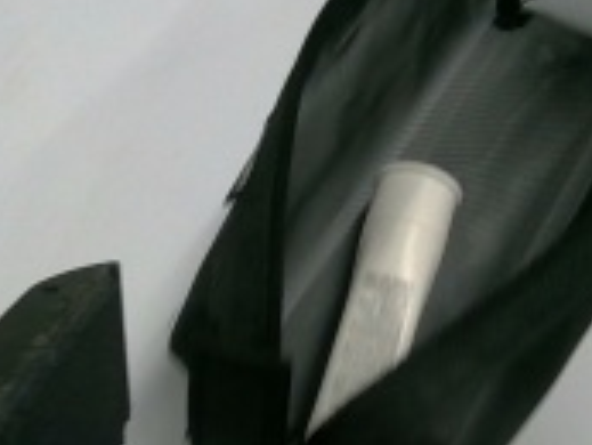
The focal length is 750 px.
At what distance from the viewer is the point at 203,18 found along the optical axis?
0.952ft

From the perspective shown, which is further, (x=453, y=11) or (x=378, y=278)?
(x=453, y=11)

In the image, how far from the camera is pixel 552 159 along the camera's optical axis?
0.245 metres

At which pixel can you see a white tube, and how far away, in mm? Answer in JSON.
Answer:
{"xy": [384, 289], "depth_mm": 224}

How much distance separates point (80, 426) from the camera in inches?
3.25

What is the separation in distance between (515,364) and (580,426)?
62mm

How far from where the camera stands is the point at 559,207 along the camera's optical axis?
0.235 m

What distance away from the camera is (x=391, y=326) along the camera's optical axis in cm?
21.7

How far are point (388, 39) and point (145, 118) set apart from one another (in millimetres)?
91

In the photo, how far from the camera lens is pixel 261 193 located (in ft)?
0.512

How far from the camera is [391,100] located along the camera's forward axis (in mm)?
247

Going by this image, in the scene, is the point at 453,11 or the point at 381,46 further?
the point at 453,11

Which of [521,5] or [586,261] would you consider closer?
[586,261]

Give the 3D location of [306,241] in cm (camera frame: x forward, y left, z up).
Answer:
(23.2, -0.3, -0.6)

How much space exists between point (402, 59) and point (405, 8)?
1.7 cm

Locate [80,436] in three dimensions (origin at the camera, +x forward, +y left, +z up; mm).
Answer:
(83, 24, -24)

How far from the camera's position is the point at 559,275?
14.3cm

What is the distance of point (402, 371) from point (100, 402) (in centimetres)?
6.7
